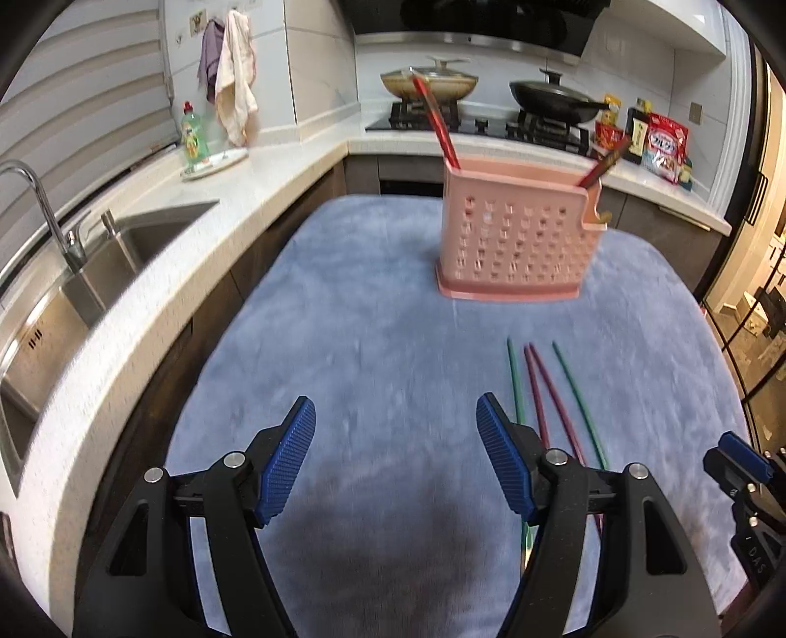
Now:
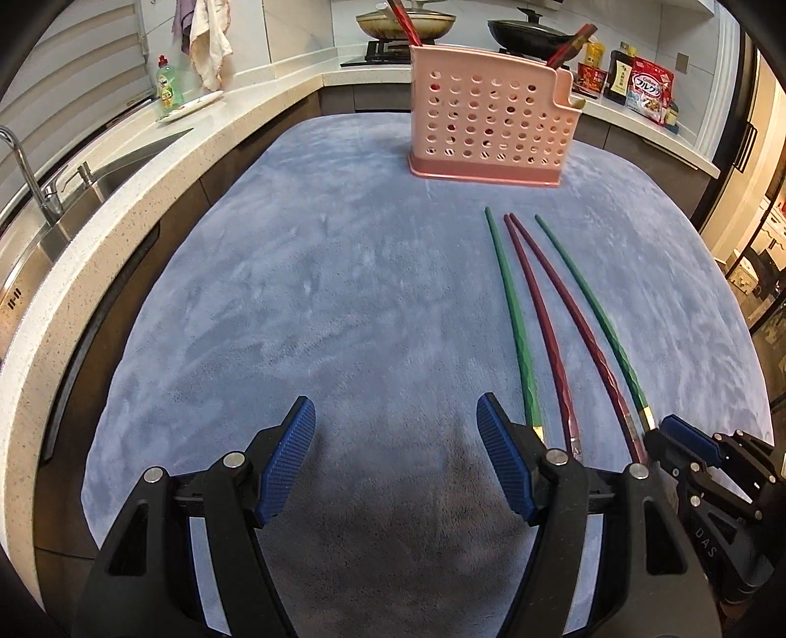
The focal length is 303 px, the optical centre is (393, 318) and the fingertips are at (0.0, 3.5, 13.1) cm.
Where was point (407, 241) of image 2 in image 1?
[435, 381]
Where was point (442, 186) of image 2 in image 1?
[468, 310]
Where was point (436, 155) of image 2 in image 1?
[464, 278]
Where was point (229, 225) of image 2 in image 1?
[264, 338]
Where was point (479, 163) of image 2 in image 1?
[505, 284]
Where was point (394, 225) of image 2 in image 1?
[423, 361]
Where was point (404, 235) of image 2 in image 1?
[432, 374]
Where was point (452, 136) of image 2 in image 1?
[481, 260]
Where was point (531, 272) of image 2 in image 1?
[542, 409]
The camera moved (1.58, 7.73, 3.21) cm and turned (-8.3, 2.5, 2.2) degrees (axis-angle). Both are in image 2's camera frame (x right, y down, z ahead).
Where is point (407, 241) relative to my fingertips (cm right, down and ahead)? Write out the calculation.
In image 1: (435, 381)
Lens distortion: small
Without the rotation = (435, 381) rotated by (8.3, -2.5, -2.2) degrees = (422, 335)
Shift in y = 335 - 241 = 94 px
Pixels from centre = 335 - 318 = 17 px
Depth = (focal length * move down - pixels from centre * move ahead) / shift = (303 * 7.73 - 17 * 3.21) / 94 = (2342.19 - 54.57) / 94 = 2287.62 / 94 = 24.3 cm
Right of the camera ~ 1.2 cm
Down from the camera ~ -6.4 cm
Offset = (right, down, depth) - fingertips = (1.2, -6.4, 24.3) - (0.0, 3.5, 13.1) = (1.2, -9.9, 11.2) cm
Between the fingers? no
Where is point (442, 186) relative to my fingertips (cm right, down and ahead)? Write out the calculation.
In image 1: (468, 310)
Lens distortion: too large to triangulate
Estimated depth ~ 28.9 cm
Right of the camera ~ 5.1 cm
Down from the camera ~ -13.6 cm
Offset = (right, down, depth) - fingertips = (5.1, -13.6, 28.9) - (0.0, 3.5, 13.1) = (5.1, -17.1, 15.8) cm
Between the fingers? no
